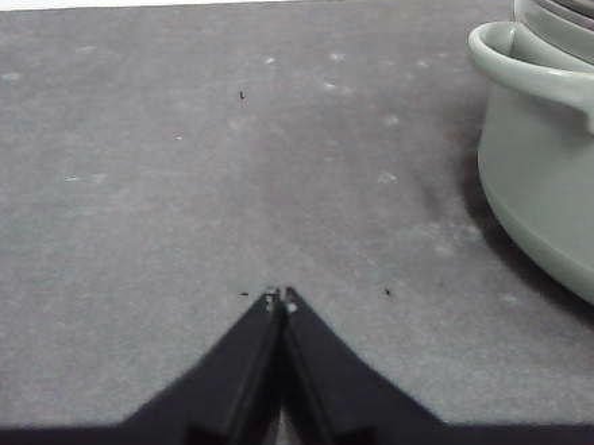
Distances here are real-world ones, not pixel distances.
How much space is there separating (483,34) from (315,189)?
150 millimetres

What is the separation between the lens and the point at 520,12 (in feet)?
0.93

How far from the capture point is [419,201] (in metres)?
0.37

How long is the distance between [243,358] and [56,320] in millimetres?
223

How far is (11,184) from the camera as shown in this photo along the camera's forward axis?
39.2cm

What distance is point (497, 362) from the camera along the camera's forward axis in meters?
0.27

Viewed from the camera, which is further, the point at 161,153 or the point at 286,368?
the point at 161,153

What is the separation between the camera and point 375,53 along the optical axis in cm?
57.9

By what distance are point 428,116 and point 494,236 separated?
15.3 centimetres

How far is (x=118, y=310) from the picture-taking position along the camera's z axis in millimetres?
299

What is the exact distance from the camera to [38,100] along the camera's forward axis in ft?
1.63

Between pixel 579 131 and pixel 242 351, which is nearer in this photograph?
pixel 242 351

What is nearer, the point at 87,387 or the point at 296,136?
the point at 87,387

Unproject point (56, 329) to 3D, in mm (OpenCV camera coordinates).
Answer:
(-113, 50, 288)

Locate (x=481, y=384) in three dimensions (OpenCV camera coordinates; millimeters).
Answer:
(77, 68, 264)

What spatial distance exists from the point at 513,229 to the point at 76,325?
21.8cm

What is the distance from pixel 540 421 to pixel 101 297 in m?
0.20

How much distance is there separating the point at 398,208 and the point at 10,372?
22.3 centimetres

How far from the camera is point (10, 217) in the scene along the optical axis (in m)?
0.36

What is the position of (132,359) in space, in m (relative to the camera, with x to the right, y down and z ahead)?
(-0.073, 0.061, 0.275)

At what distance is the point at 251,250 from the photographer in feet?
1.10

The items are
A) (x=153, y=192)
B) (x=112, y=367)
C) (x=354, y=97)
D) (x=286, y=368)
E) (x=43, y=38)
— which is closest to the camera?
(x=286, y=368)

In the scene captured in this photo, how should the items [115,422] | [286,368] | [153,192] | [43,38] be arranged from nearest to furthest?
[286,368] → [115,422] → [153,192] → [43,38]
